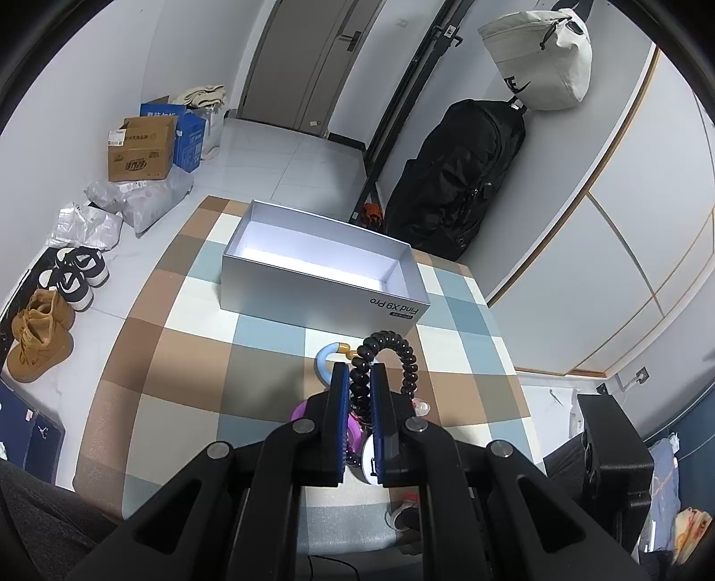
Operator: How far does the camera sit from the black backpack at (460,179)?
a. 1576mm
b. 2846mm
c. 483mm
d. 873mm
Robot: c. 483mm
Operator: How much distance separates the camera from the open silver box at (322,286)?
a. 215mm
b. 328mm
Robot: a. 215mm
Operator: From where this photo was taken, how far away is the checked tablecloth at (179,358)?
a. 297mm
b. 109mm
c. 180mm
d. 492mm
Robot: c. 180mm
Operator: How far does point (515,292) lie from the point of view of this shot?
a. 531mm
b. 252mm
Robot: a. 531mm
Operator: What's the camera depth reading for point (557,414)?
a. 276mm
b. 507mm
c. 150mm
d. 930mm
Robot: d. 930mm
